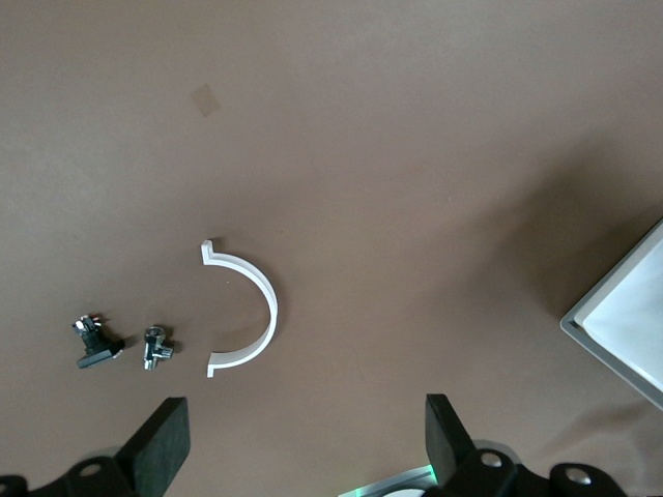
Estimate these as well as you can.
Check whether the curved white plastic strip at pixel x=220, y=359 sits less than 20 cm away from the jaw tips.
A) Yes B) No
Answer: B)
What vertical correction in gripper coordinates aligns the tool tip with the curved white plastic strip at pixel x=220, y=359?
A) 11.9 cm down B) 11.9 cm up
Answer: A)
